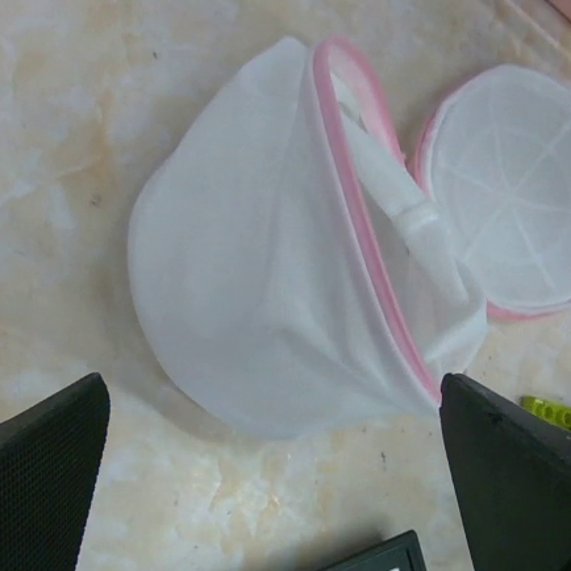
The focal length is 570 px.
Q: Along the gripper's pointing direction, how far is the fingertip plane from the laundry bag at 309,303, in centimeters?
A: 4.9 cm
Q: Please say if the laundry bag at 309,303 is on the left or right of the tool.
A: right
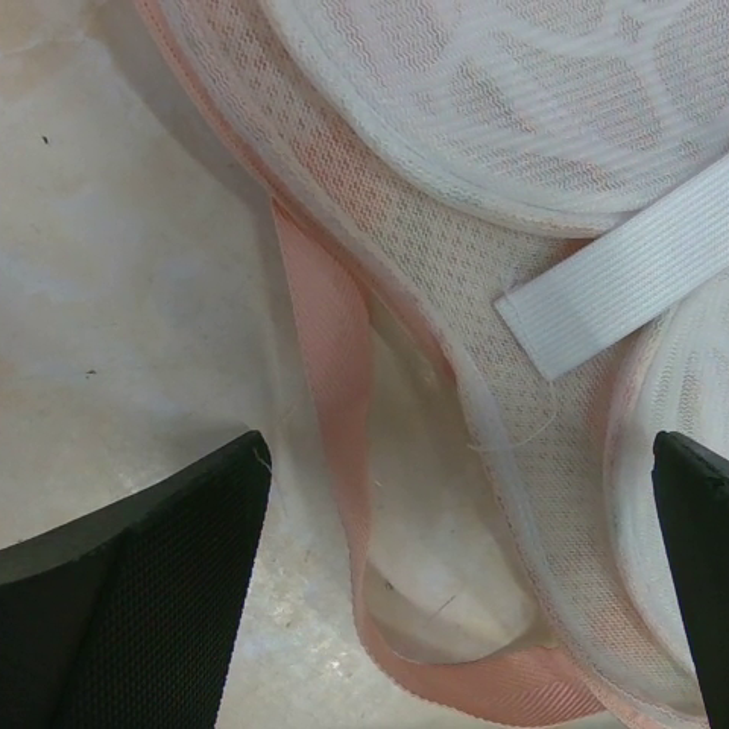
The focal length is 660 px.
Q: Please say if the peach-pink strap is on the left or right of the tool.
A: right
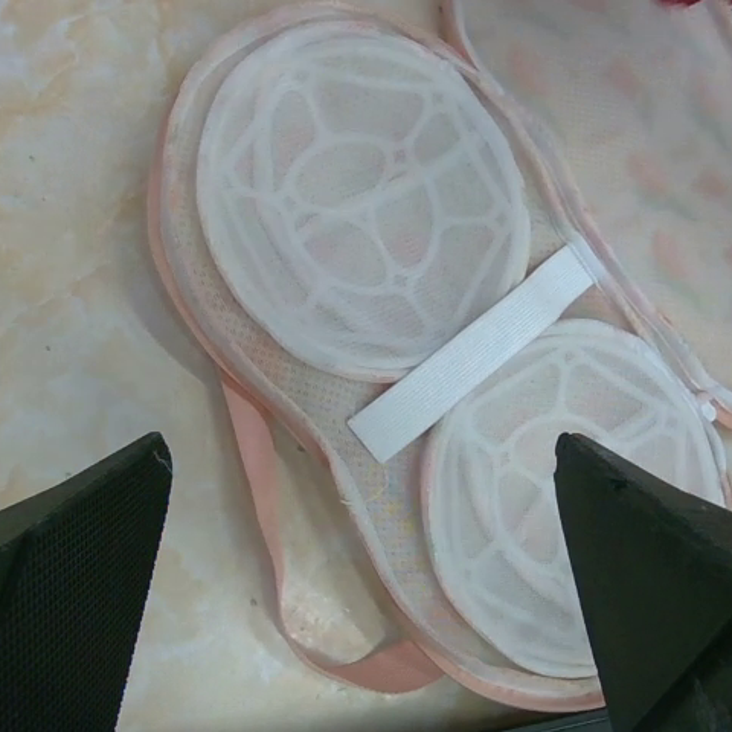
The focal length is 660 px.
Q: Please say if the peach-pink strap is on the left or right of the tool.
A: right
